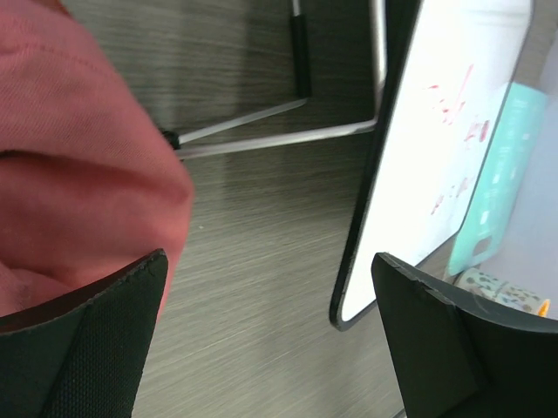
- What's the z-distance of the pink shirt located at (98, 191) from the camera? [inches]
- 4.9 in
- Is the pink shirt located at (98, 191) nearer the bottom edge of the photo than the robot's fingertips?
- no
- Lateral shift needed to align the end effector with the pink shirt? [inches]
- left: 2.5 in
